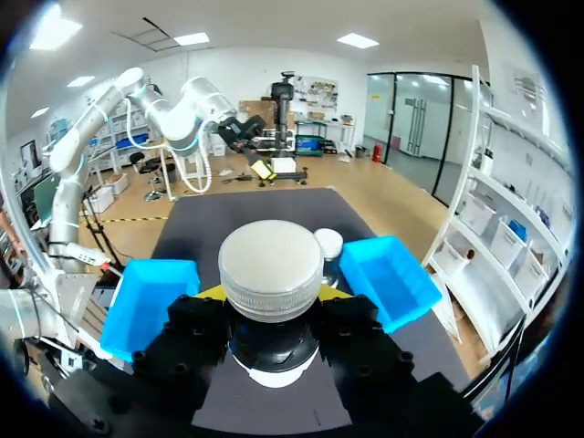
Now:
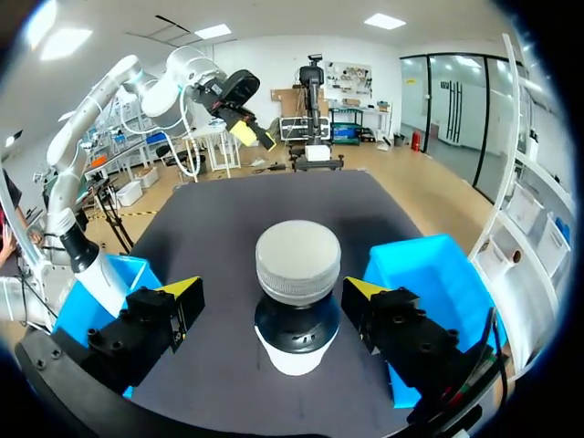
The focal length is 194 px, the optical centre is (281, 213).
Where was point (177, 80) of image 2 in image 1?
[195, 110]
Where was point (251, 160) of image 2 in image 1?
[219, 170]
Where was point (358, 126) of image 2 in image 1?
[321, 138]
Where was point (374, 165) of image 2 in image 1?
[336, 176]
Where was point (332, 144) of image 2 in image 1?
[296, 156]
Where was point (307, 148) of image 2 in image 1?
[273, 160]
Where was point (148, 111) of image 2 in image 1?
[166, 134]
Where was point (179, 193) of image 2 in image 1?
[180, 205]
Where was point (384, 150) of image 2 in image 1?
[346, 161]
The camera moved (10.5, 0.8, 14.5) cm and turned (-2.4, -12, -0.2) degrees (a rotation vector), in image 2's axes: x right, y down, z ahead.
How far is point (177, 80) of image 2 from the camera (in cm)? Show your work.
Same point in image 1: (195, 110)
Lens distortion: too large to triangulate
Depth by eye ≈ 32.6 cm
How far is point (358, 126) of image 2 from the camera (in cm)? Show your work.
Same point in image 1: (321, 138)
Lens distortion: too large to triangulate
Depth by eye ≈ 375.9 cm
